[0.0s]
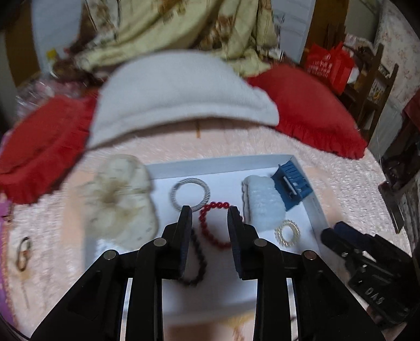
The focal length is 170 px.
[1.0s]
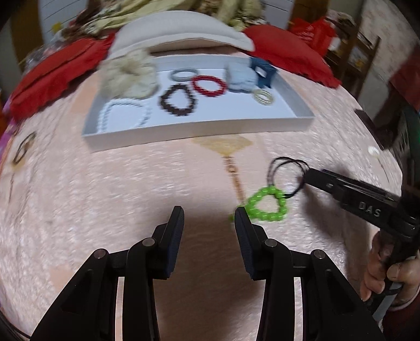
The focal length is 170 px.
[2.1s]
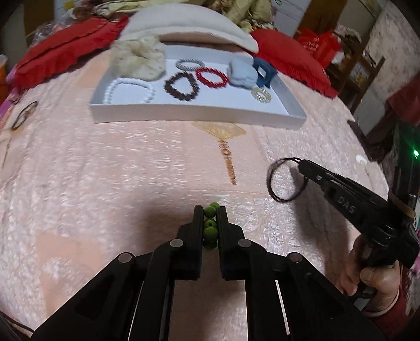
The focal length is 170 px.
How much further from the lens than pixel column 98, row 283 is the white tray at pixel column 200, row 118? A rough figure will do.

17 cm

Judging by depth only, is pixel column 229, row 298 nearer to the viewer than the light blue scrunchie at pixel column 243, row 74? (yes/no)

yes

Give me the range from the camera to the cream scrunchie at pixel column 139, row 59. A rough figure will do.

22 cm

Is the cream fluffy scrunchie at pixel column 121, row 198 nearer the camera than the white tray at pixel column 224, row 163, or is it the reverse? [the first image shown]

the cream fluffy scrunchie

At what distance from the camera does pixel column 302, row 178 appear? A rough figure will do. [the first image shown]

22 cm

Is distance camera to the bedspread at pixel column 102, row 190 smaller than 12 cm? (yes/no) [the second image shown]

no

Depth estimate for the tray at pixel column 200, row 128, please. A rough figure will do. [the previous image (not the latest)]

19 cm

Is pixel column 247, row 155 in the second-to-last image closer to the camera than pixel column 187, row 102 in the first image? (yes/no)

yes

